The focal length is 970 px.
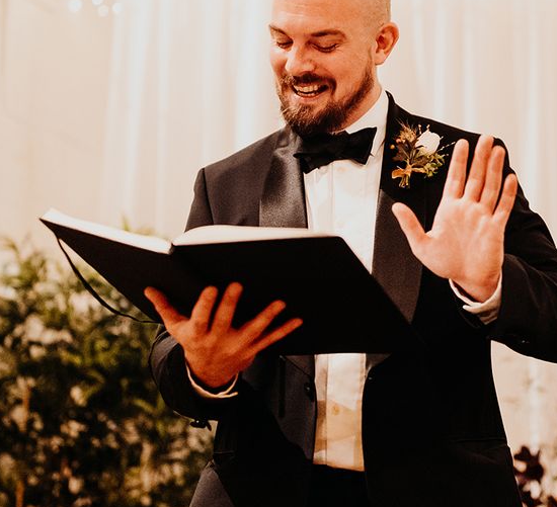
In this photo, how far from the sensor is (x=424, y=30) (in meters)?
4.28

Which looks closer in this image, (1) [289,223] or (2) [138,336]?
(1) [289,223]

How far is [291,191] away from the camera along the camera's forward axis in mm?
1741

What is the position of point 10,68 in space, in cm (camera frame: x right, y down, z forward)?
(-121, -84, 440)

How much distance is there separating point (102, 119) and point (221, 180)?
3276 millimetres

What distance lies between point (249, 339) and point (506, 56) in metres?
3.11

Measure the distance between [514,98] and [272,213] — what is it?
105 inches

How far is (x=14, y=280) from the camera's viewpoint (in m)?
3.86

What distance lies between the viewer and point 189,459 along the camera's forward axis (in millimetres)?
3767

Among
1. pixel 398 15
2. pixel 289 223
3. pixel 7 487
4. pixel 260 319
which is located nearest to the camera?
pixel 260 319

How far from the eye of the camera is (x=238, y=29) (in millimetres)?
4588

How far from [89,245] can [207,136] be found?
309 centimetres

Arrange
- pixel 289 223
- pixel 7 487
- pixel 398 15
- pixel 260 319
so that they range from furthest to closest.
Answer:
pixel 398 15, pixel 7 487, pixel 289 223, pixel 260 319

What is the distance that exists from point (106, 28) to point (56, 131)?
649 mm

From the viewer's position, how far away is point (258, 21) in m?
4.51

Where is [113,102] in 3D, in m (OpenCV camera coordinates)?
(-0.79, -0.73, 4.68)

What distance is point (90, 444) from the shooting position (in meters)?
3.70

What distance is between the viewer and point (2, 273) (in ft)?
13.1

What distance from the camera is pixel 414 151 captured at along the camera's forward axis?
172 cm

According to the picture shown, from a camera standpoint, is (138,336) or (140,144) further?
(140,144)

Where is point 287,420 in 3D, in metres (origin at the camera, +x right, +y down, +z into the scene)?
(0.01, 0.27, 1.56)

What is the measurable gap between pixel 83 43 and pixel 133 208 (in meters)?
0.96
